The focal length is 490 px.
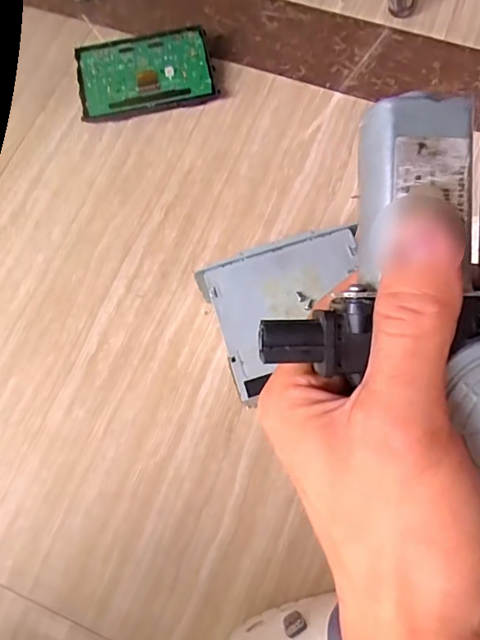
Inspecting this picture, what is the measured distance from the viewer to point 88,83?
68.9 centimetres

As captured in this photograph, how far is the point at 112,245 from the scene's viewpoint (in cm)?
65.9

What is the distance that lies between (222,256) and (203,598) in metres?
0.409

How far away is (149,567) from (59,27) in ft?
2.465

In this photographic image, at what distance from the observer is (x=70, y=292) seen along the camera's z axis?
64.3 centimetres

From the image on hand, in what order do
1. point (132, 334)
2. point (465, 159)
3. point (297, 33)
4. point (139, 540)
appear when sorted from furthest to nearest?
1. point (297, 33)
2. point (132, 334)
3. point (139, 540)
4. point (465, 159)

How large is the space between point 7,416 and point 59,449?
0.265ft

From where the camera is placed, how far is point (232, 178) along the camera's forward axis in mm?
685

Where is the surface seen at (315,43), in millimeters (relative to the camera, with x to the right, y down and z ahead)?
(107, -392, 689)

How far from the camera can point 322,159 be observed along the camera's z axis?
658mm

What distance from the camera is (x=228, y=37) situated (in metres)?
0.718

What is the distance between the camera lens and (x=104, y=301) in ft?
2.105

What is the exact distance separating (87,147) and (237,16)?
0.952 ft

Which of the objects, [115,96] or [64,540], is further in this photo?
[115,96]

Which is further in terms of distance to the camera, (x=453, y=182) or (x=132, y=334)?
(x=132, y=334)

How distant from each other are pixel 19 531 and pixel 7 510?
0.029m

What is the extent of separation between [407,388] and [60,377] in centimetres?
55.7

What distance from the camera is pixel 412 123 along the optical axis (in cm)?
15.7

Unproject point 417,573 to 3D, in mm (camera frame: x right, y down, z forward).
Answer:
(49, 69, 133)

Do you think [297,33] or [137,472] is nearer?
[137,472]

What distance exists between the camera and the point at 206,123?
691 mm

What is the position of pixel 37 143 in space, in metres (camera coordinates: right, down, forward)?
(-0.293, -0.255, 0.701)

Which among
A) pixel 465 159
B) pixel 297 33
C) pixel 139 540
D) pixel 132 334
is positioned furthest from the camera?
pixel 297 33
